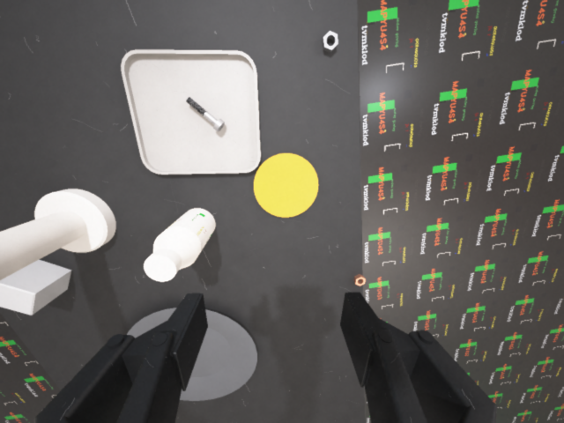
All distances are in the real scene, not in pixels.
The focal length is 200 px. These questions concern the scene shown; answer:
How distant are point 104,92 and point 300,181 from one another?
264 millimetres

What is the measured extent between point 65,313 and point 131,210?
237 millimetres

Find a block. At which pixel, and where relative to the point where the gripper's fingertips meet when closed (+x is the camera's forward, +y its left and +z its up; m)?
(33, 286), offset (0.176, 0.332, -0.054)

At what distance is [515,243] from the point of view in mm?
1143

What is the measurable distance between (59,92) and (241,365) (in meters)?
0.500

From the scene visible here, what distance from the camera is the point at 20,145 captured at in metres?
0.261

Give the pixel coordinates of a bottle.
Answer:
[180, 244]

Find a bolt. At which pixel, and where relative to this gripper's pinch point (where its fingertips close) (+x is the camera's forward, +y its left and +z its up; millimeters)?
(206, 115), offset (146, 88, 165)

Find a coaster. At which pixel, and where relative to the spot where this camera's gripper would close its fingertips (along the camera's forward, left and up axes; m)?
(285,185), offset (0.191, -0.009, 0.086)

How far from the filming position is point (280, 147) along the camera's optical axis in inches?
10.95

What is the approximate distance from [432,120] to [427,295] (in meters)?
0.991

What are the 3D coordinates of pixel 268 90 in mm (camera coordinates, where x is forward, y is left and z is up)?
(255, 17, 151)

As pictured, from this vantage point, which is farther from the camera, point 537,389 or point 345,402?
point 537,389

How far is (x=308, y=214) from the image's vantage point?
312 mm

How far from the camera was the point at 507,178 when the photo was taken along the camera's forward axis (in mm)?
1013

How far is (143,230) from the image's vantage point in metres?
0.306

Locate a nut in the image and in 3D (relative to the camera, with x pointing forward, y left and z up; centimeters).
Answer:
[333, 38], at (23.7, -6.0, 20.1)

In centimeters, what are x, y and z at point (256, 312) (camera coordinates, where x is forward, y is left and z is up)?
(36.9, 4.5, -18.2)

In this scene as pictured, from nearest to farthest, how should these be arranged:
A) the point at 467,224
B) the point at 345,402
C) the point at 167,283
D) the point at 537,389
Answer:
1. the point at 167,283
2. the point at 345,402
3. the point at 467,224
4. the point at 537,389

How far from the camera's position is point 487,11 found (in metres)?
0.785

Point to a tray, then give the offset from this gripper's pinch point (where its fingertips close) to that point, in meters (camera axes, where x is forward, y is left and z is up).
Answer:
[180,124], offset (0.159, 0.126, 0.159)

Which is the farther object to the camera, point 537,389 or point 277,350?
point 537,389

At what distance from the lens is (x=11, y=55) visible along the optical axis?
230 mm
